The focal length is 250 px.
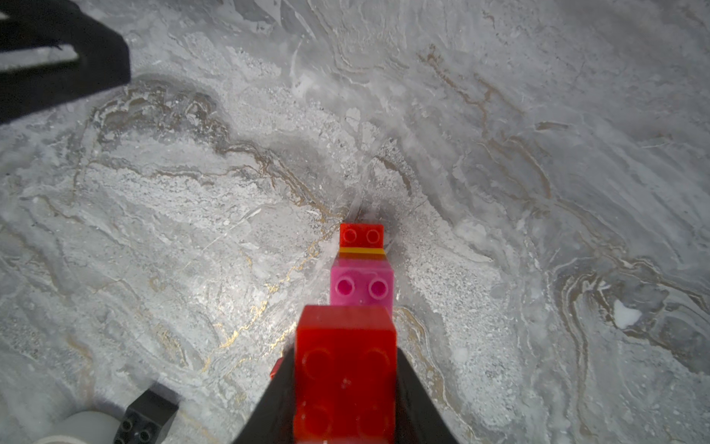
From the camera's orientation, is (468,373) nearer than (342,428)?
No

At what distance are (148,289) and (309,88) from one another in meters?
0.204

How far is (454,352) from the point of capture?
0.208 meters

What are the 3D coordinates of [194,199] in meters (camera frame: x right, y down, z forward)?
(-0.131, -0.017, 0.203)

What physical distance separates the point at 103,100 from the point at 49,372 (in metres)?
0.224

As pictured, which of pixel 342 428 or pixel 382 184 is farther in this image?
pixel 382 184

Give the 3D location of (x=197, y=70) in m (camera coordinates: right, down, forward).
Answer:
(-0.125, -0.112, 0.196)

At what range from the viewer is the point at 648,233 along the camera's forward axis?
0.202 meters

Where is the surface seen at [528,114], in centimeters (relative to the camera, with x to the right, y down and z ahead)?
(13.2, -7.7, 19.7)

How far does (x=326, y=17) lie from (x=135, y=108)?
16.8cm

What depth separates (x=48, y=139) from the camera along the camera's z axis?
0.200 meters

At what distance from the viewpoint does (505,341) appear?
20.7cm

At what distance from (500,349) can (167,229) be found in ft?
0.935

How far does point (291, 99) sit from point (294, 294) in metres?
0.145

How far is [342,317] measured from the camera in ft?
0.288

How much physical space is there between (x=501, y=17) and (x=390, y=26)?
0.083m

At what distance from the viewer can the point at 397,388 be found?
0.253ft

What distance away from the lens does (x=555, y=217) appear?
0.661 feet

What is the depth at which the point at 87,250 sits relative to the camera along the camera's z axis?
0.206 m

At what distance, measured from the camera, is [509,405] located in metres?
0.210
